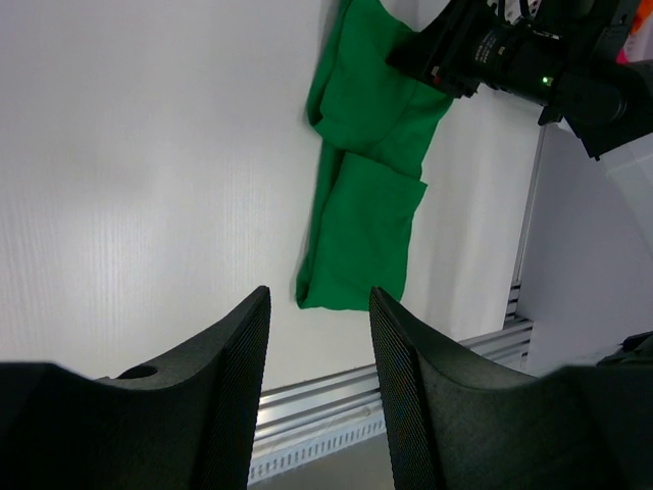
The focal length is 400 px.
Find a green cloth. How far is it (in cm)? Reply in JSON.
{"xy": [374, 116], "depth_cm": 48.7}
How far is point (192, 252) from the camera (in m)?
0.42
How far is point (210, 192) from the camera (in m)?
0.42
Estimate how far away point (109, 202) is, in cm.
37.0
